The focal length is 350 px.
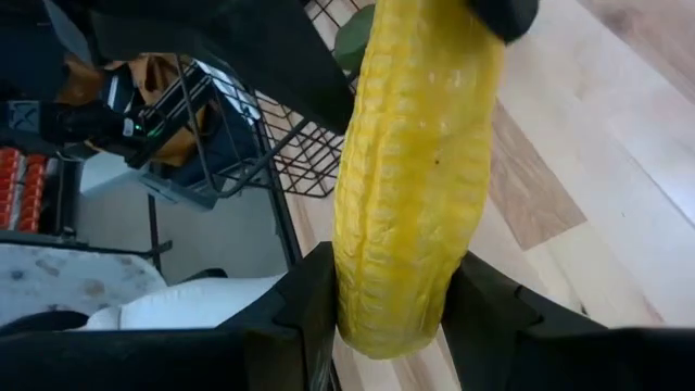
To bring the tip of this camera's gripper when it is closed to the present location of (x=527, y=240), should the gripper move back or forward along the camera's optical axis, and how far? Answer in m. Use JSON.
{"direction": "forward", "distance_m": 0.144}

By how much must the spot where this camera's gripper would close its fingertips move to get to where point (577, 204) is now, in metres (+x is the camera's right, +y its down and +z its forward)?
(0.146, -0.014, 0.133)

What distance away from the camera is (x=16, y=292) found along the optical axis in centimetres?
145.5

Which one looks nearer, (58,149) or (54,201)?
(58,149)

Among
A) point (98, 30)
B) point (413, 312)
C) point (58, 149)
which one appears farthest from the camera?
point (58, 149)

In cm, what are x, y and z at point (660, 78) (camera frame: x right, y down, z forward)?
(20.8, -8.0, 23.4)

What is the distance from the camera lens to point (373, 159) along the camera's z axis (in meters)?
0.08

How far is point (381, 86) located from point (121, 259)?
7.312 feet

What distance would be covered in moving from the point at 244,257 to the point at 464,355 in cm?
163.0

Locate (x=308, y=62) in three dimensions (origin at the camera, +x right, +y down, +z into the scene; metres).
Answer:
(-0.013, -0.042, 0.108)

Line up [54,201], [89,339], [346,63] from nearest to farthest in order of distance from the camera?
[89,339]
[346,63]
[54,201]

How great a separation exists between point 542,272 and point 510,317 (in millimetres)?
212

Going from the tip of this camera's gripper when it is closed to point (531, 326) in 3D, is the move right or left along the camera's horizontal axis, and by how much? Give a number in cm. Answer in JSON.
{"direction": "right", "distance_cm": 2.0}

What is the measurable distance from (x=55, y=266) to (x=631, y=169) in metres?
2.14

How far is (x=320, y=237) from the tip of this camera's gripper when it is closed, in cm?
25.3

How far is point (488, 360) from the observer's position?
0.07 meters

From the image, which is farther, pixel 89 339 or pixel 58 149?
pixel 58 149

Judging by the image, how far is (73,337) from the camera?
1.39 inches

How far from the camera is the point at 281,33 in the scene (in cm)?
10.6

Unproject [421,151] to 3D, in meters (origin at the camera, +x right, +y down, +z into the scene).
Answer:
(0.015, -0.010, 0.074)

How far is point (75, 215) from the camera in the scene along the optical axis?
2923 mm

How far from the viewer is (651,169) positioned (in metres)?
0.22

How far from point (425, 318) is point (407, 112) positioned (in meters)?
0.05

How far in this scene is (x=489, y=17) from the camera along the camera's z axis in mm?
62

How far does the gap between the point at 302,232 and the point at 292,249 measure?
2.0cm

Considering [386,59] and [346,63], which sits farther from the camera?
[346,63]

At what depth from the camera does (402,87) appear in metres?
0.07
